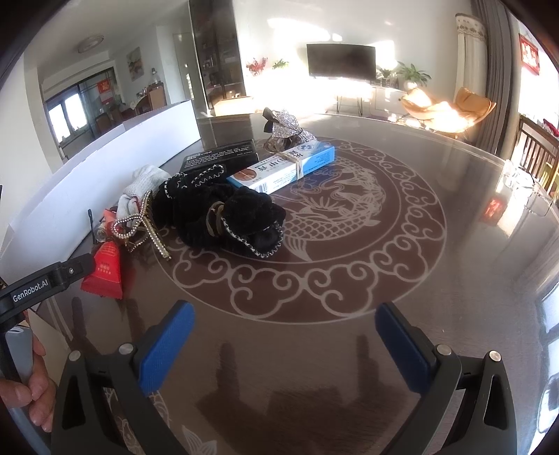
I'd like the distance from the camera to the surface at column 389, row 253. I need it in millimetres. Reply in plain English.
The estimated depth of the surface at column 389, row 253 from the camera is 150mm.

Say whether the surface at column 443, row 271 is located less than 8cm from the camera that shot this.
No.

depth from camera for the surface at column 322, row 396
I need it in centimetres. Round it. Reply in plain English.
Measured from the camera, the surface at column 322, row 396 is 9cm away.

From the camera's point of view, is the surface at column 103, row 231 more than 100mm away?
Yes.

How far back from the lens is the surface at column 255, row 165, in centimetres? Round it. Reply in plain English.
The z-distance from the camera to the surface at column 255, row 165 is 22cm.

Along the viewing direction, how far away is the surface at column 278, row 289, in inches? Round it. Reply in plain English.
The distance between the lens and the surface at column 278, row 289 is 5in.

